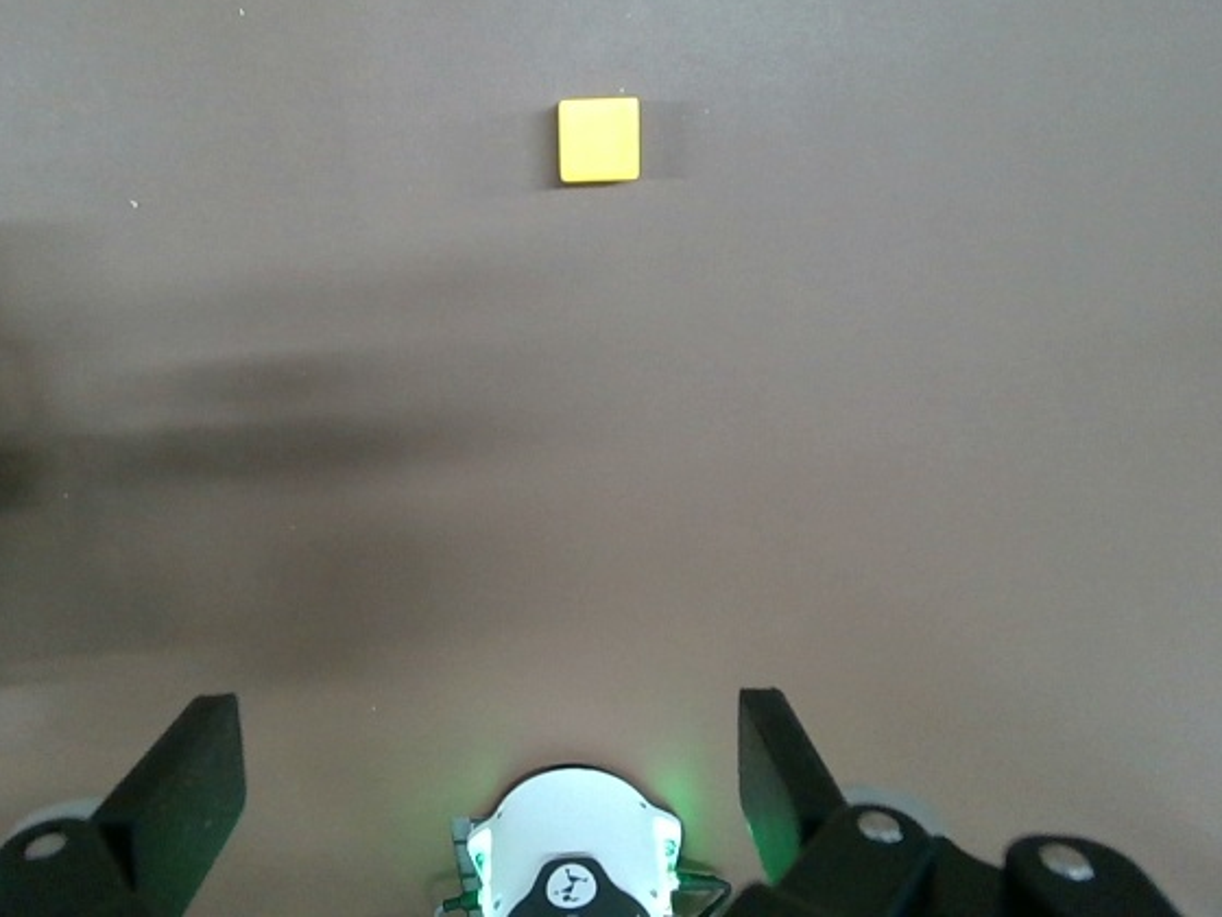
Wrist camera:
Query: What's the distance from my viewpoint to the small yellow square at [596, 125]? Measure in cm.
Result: 55.2 cm.
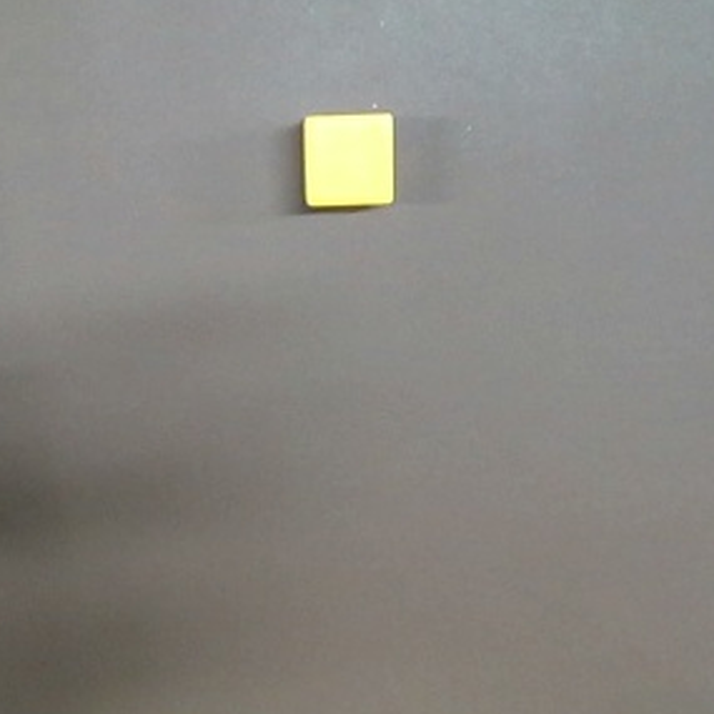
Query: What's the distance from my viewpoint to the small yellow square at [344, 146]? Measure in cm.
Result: 57.1 cm.
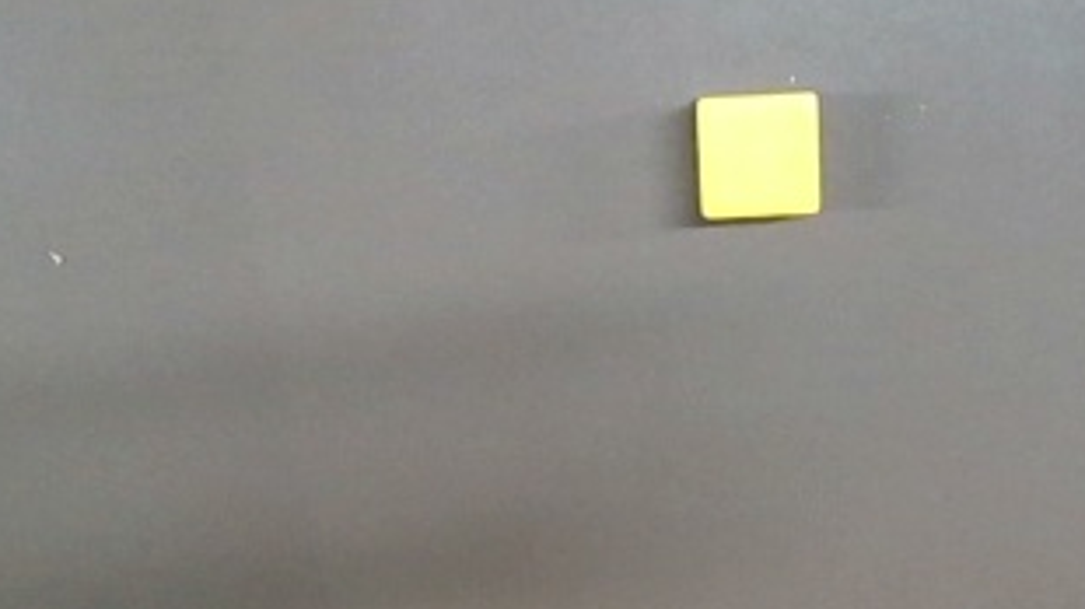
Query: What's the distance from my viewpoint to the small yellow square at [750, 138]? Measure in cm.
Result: 58.6 cm.
